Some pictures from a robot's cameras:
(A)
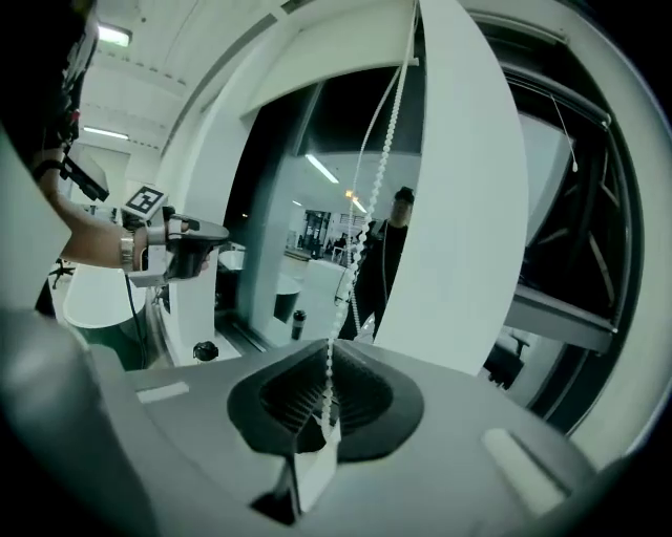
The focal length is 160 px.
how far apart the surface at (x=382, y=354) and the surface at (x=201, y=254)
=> 12.4 in
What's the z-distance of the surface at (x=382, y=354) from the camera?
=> 3.2 in
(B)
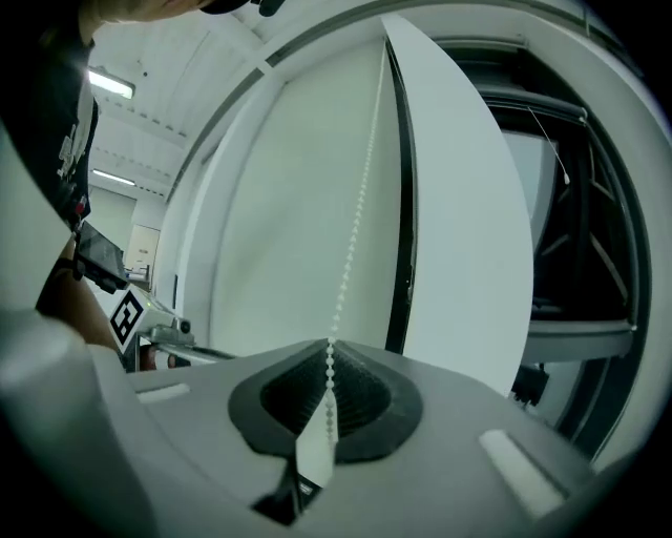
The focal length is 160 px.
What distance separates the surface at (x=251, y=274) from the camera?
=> 15.9 in
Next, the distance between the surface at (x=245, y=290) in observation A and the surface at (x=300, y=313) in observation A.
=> 14.8 in
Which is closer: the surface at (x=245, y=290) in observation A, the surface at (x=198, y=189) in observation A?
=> The surface at (x=198, y=189) in observation A
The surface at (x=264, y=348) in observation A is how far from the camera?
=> 28.7 in
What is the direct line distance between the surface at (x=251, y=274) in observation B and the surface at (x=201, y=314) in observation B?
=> 16.2 in
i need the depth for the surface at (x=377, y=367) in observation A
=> 2.7 in
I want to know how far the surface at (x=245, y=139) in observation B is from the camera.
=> 24.5 in
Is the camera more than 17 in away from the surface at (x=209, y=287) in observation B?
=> Yes
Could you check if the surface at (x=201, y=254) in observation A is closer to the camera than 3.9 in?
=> No
